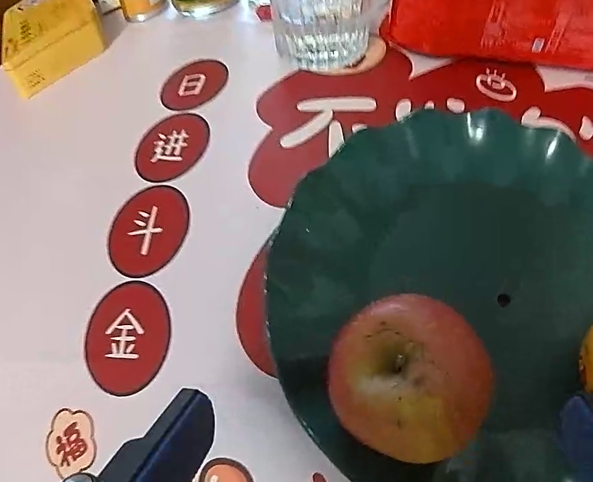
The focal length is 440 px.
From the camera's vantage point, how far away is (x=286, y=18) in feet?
0.964

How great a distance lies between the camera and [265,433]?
0.192m

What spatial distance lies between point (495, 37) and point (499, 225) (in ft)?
0.561

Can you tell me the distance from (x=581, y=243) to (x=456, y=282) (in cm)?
8.6

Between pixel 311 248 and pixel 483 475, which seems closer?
pixel 483 475

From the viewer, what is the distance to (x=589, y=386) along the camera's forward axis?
0.517ft

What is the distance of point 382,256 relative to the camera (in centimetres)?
22.6

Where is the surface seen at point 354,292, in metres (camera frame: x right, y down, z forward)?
(0.029, 0.025, 0.215)

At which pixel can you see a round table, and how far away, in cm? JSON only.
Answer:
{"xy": [18, 247], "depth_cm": 26.4}

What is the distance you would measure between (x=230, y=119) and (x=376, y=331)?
0.204m

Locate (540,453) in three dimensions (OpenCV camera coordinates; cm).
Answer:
(11.1, 10.0, 16.3)

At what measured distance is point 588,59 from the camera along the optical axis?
0.980 ft

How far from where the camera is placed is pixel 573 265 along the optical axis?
0.692 feet

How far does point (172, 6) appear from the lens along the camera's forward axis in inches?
16.12

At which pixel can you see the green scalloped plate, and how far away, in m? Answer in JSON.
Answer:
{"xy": [457, 190], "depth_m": 0.241}

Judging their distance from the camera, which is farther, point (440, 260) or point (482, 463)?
point (440, 260)

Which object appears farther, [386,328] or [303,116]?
[303,116]

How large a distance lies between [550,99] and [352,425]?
0.980ft

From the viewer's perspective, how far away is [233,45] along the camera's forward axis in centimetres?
35.3

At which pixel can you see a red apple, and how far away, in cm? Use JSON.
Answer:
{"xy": [411, 378], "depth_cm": 14.0}
